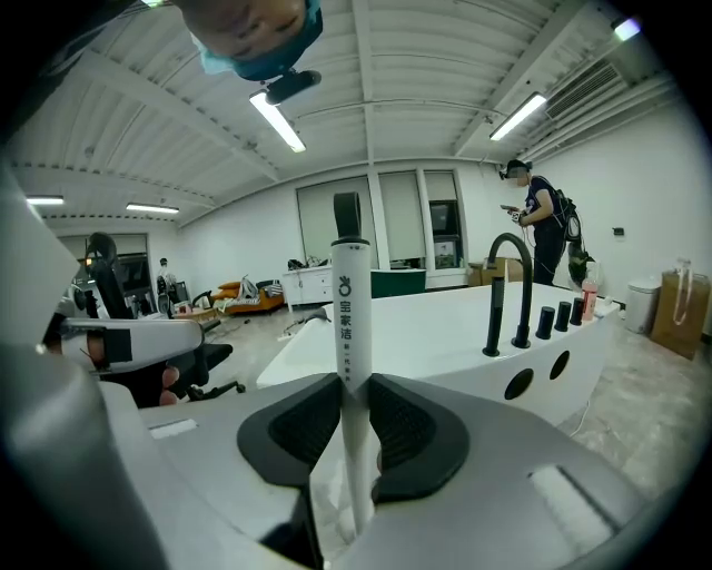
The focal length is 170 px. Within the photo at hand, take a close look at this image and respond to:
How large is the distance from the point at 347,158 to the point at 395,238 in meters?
1.74

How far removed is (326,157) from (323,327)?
3.13m

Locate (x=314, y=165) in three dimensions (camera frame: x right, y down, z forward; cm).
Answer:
(-79.1, -227.1, 264.7)

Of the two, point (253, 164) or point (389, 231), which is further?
point (389, 231)

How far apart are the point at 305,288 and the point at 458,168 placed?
12.262ft

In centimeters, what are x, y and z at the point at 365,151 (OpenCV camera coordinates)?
(15.3, -243.9, 251.7)

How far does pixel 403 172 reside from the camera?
2.80m

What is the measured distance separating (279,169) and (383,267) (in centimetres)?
274.0

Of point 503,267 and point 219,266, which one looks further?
point 219,266

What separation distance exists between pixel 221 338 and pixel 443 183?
463.6 centimetres

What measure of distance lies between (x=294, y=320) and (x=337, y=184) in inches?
104.74

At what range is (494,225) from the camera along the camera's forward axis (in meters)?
2.65

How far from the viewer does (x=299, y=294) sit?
2.86m

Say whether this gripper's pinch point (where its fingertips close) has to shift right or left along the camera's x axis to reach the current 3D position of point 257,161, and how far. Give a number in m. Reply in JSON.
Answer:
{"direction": "left", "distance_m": 1.567}

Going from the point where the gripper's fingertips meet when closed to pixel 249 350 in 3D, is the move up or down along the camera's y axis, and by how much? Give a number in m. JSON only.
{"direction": "down", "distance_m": 0.642}

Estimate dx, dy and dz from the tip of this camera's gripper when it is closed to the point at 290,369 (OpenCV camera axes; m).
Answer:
(-0.170, 0.166, 0.300)

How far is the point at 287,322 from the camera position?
2410 millimetres

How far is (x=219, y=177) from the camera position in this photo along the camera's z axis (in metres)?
2.20

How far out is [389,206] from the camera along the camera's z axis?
2964 millimetres

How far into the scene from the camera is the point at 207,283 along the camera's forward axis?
3.42m

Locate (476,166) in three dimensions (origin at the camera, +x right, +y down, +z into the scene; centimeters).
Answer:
(240.4, -243.5, 248.6)

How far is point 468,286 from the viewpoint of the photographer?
2.85 m

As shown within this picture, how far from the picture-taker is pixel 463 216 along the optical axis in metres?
2.77

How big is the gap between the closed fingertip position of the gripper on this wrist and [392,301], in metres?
0.84
